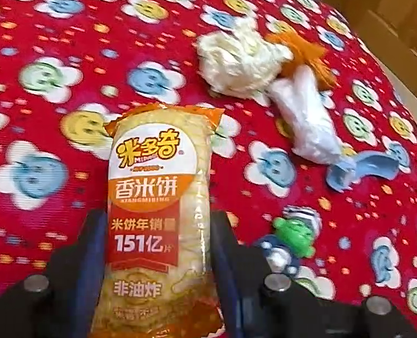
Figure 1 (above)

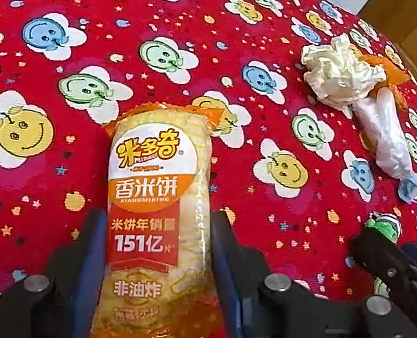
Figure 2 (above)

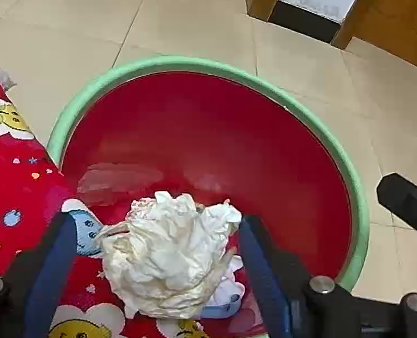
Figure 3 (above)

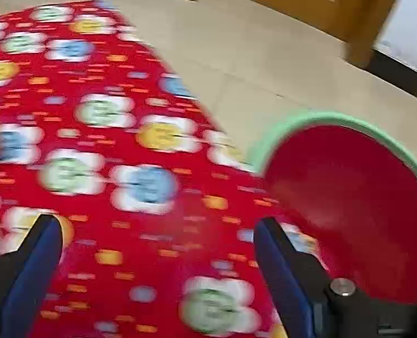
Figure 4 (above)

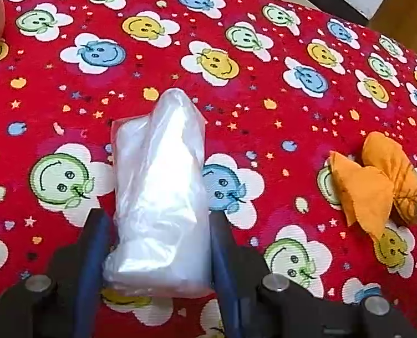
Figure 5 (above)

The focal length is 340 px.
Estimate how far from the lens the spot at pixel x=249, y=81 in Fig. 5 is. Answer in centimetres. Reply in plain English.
In camera coordinates, the spot at pixel x=249, y=81 in Fig. 5 has a depth of 21 centimeters.
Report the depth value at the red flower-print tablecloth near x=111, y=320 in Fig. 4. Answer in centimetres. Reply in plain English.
The camera sees the red flower-print tablecloth near x=111, y=320 in Fig. 4 at a depth of 16 centimeters.
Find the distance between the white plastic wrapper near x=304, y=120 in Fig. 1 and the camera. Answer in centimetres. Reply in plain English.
The white plastic wrapper near x=304, y=120 in Fig. 1 is at a depth of 22 centimeters.
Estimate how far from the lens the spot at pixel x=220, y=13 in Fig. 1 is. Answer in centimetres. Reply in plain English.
The camera sees the spot at pixel x=220, y=13 in Fig. 1 at a depth of 30 centimeters.
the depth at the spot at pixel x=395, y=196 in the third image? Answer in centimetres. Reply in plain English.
The spot at pixel x=395, y=196 in the third image appears at a camera distance of 16 centimeters.
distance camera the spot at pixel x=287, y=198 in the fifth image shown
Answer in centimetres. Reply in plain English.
The photo places the spot at pixel x=287, y=198 in the fifth image shown at a depth of 17 centimeters.
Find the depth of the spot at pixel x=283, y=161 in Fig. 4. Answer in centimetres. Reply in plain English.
Relative to the camera, the spot at pixel x=283, y=161 in Fig. 4 sits at a depth of 34 centimeters.
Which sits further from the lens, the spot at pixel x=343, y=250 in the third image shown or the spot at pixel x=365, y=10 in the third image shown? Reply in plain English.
When the spot at pixel x=365, y=10 in the third image shown and the spot at pixel x=343, y=250 in the third image shown are compared by camera distance, the farther is the spot at pixel x=365, y=10 in the third image shown.
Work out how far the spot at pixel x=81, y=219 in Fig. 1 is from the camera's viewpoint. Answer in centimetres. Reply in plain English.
The camera depth at the spot at pixel x=81, y=219 in Fig. 1 is 16 centimeters.
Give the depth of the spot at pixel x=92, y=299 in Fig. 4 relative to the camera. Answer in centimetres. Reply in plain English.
From the lens, the spot at pixel x=92, y=299 in Fig. 4 is about 16 centimeters away.
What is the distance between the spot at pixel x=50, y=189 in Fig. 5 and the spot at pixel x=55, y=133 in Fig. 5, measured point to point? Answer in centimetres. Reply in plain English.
Measured in 3D, the distance from the spot at pixel x=50, y=189 in Fig. 5 to the spot at pixel x=55, y=133 in Fig. 5 is 3 centimeters.
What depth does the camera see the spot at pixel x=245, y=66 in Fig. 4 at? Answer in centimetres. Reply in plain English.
Along the camera's viewing axis, the spot at pixel x=245, y=66 in Fig. 4 is 127 centimeters out.
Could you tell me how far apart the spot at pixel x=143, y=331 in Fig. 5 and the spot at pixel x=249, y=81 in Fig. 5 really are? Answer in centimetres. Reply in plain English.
The distance of the spot at pixel x=143, y=331 in Fig. 5 from the spot at pixel x=249, y=81 in Fig. 5 is about 16 centimeters.
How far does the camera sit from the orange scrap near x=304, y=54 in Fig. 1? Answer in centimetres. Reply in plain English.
As far as I can tell, the orange scrap near x=304, y=54 in Fig. 1 is 23 centimeters from the camera.
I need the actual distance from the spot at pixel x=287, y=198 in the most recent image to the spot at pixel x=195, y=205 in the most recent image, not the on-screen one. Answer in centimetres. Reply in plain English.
A straight line from the spot at pixel x=287, y=198 in the most recent image to the spot at pixel x=195, y=205 in the most recent image would be 8 centimeters long.
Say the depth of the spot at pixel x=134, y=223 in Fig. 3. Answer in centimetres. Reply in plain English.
The spot at pixel x=134, y=223 in Fig. 3 has a depth from the camera of 13 centimeters.
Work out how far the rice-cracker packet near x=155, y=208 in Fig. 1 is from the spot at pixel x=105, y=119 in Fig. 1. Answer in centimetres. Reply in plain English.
The 3D distance between the rice-cracker packet near x=155, y=208 in Fig. 1 and the spot at pixel x=105, y=119 in Fig. 1 comes to 10 centimeters.
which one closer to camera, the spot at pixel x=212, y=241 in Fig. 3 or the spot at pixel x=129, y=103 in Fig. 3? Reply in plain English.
Weighing the spot at pixel x=212, y=241 in Fig. 3 against the spot at pixel x=129, y=103 in Fig. 3 for camera distance, the nearer is the spot at pixel x=212, y=241 in Fig. 3.
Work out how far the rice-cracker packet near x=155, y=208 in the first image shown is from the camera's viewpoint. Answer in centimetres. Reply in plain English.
The rice-cracker packet near x=155, y=208 in the first image shown is at a depth of 11 centimeters.
